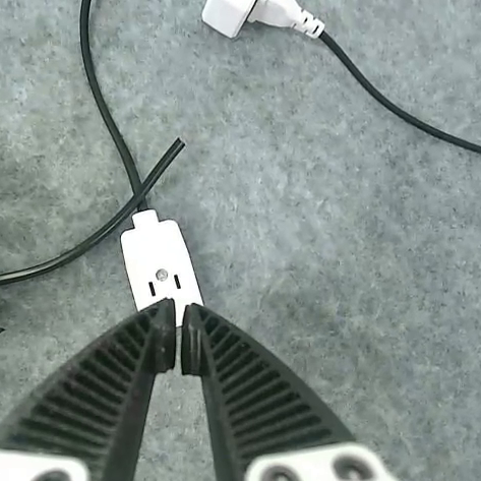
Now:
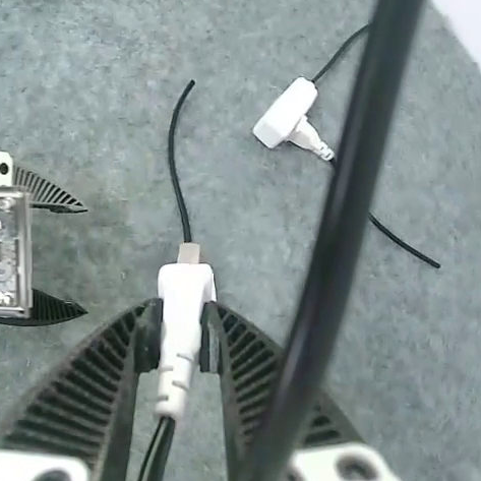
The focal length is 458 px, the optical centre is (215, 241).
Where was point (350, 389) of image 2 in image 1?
[400, 344]
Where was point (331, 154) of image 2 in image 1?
[319, 26]
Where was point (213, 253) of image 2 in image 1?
[179, 202]
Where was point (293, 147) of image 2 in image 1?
[265, 30]
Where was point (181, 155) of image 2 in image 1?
[107, 74]
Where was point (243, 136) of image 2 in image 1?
[190, 28]
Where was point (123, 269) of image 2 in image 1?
[58, 251]
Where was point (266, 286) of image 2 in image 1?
[263, 231]
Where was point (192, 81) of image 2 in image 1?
out of view
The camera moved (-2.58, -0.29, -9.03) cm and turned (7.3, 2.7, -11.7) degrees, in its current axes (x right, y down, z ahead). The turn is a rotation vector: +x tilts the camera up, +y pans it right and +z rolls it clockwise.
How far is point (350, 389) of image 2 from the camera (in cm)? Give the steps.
Same point in image 1: (400, 344)
Lens distortion: small
Without the rotation = (400, 344) rotated by (-7.3, -2.7, 11.7) degrees = (352, 440)
Disparity in y = 440 - 389 = 51 px
Pixels from centre = 440 - 241 = 199 px
Depth = (focal length · move down - pixels from centre · move ahead) / disparity = (458 · (-0.29) - 199 · (-9.03)) / 51 = (-132.82 - (-1796.97)) / 51 = 1664.15 / 51 = 32.6 cm
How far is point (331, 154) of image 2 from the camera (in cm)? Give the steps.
Same point in image 1: (319, 26)
Lens distortion: small
Without the rotation = (319, 26) rotated by (-7.3, -2.7, 11.7) degrees = (326, 117)
Disparity in y = 117 - 154 = -37 px
Pixels from centre = 117 - 241 = -124 px
Depth = (focal length · move down - pixels from centre · move ahead) / disparity = (458 · (-0.29) - (-124) · (-9.03)) / (-37) = (-132.82 - 1119.72) / (-37) = -1252.54 / (-37) = 33.9 cm
